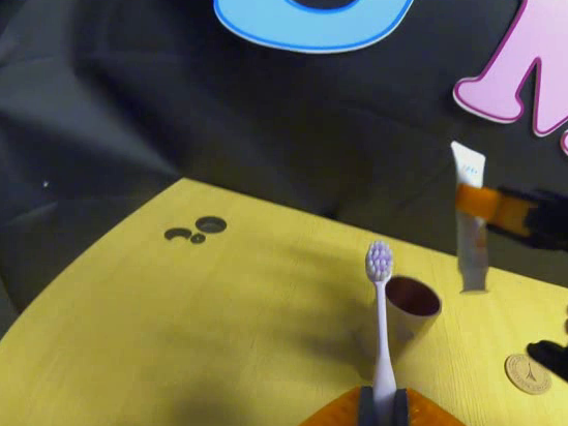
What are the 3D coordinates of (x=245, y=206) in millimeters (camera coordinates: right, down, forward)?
(-75, -16, 639)

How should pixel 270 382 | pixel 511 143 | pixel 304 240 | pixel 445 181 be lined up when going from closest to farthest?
pixel 270 382 → pixel 511 143 → pixel 445 181 → pixel 304 240

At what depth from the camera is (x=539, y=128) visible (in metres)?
0.378

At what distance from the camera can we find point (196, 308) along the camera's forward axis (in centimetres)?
39.5

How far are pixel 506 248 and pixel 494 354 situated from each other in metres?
0.279

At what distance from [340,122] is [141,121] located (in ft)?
1.142

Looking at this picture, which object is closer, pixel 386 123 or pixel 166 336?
pixel 166 336

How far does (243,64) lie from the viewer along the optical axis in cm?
44.9

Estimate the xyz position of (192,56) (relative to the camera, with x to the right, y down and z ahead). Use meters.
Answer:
(-0.160, -0.271, 0.451)

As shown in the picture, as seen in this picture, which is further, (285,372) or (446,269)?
(446,269)

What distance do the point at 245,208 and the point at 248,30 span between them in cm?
35.9

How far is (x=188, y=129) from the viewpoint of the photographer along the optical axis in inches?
21.23

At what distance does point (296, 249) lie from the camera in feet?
1.772

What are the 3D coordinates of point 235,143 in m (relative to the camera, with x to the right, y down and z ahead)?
(-0.087, -0.132, 0.549)

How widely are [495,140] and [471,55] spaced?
156 mm

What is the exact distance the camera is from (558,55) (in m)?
0.302

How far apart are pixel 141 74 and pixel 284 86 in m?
0.249

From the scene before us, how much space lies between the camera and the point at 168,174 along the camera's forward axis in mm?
618

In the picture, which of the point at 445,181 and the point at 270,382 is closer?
the point at 270,382

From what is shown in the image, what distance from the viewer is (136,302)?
0.385 m

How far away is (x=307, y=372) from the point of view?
1.077ft

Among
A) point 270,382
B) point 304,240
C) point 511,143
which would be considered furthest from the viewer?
point 304,240

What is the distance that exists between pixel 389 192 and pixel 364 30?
302mm
